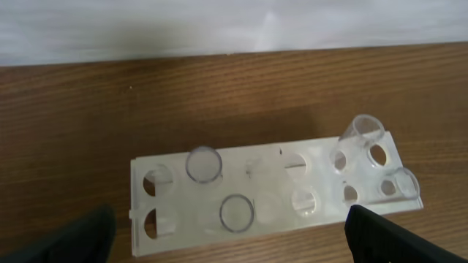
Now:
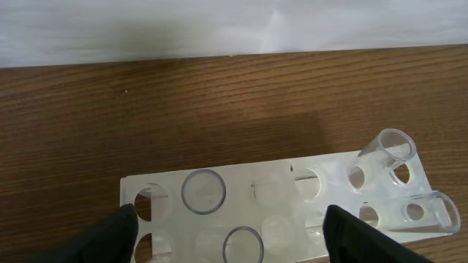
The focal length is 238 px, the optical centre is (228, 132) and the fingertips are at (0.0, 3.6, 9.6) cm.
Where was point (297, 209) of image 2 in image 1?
[285, 187]
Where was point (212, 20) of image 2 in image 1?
[209, 20]
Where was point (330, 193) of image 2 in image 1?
[315, 174]
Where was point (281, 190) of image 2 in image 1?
[272, 171]
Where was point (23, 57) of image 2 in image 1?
[34, 56]
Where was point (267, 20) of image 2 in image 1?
[261, 20]
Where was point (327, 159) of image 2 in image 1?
[312, 144]
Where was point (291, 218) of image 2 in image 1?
[280, 195]
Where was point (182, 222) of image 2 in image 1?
[185, 197]
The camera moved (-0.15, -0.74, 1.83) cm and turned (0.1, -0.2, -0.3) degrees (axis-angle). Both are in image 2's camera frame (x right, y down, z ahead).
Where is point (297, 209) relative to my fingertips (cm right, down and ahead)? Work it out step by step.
Same point in image 1: (285, 187)
Lens distortion: small
Corrected for the turn = (285, 187) rotated by (-0.1, 0.2, 0.3) degrees = (286, 188)
Shift in y = 188 - 209 = -21 px
Pixels from centre = 188 - 132 = 56 px
Depth = (focal length * move down - pixels from centre * move ahead) / shift = (238 * (-0.74) - 56 * 1.83) / (-21) = (-176.12 - 102.48) / (-21) = -278.6 / (-21) = 13.3 cm
Right of the camera = (x - centre x) * depth / focal length = (297 - 228) * 13.3 / 238 = 3.9 cm
Down from the camera = (y - centre y) * depth / focal length = (209 - 132) * 13.3 / 238 = 4.3 cm
Offset = (right, down, depth) - fingertips = (3.9, 4.3, 13.3) - (0.0, 3.6, 9.6) = (3.9, 0.7, 3.7) cm
Is that point where the fingertips would close? no
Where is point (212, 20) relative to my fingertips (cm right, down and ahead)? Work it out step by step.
Same point in image 1: (209, 20)
Lens distortion: small
Corrected for the turn = (209, 20) rotated by (-0.1, 0.2, 0.3) degrees = (210, 20)
Shift in x = 210 - 212 = -2 px, too small to triangulate
Depth ~ 22.4 cm
Right of the camera = (x - centre x) * depth / focal length = (212 - 228) * 22.4 / 238 = -1.5 cm
Down from the camera = (y - centre y) * depth / focal length = (20 - 132) * 22.4 / 238 = -10.5 cm
Offset = (right, down, depth) - fingertips = (-1.5, -10.5, 22.4) - (0.0, 3.6, 9.6) = (-1.5, -14.1, 12.8) cm
Is that point where the fingertips would close? no
